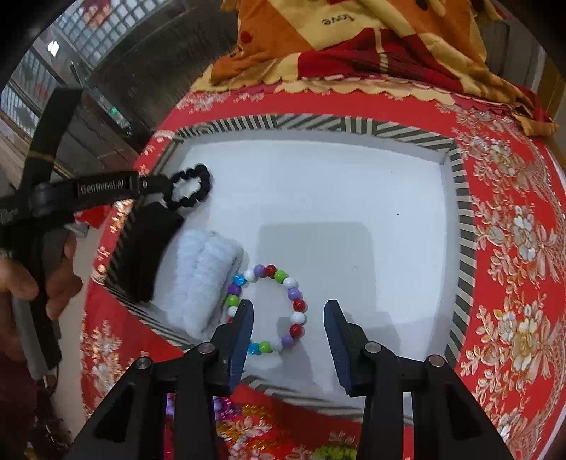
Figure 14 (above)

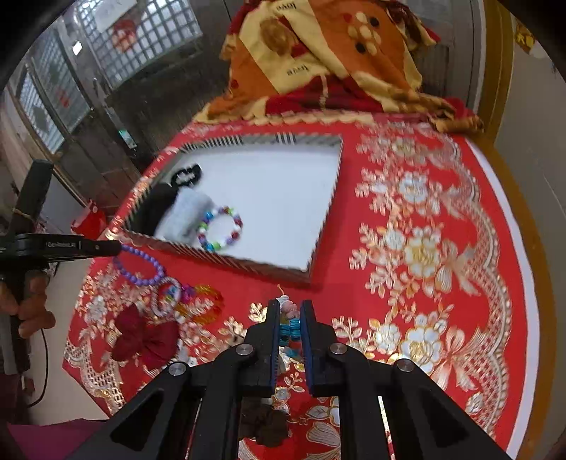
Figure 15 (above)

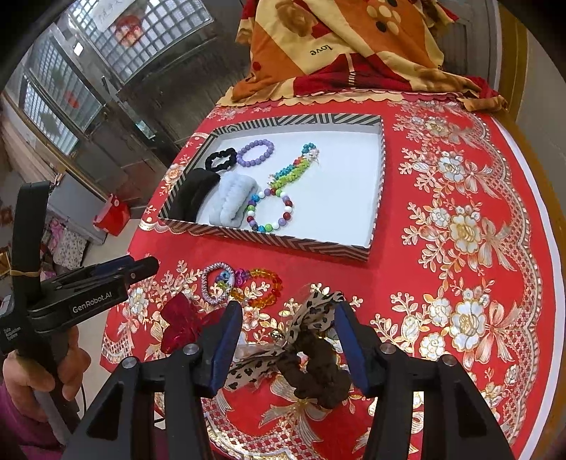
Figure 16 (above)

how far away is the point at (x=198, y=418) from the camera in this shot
Approx. 46 millimeters
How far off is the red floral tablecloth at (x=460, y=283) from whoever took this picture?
Approx. 177 millimeters
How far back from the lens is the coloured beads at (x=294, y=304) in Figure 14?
Approx. 157 millimeters
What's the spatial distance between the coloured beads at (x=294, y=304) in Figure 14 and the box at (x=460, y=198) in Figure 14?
Approx. 159 millimeters
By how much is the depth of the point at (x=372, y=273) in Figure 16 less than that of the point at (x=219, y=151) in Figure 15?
172 millimeters
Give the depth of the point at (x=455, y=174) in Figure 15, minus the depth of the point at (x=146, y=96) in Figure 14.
-354 millimeters
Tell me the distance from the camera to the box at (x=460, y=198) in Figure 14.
Approx. 130 millimeters
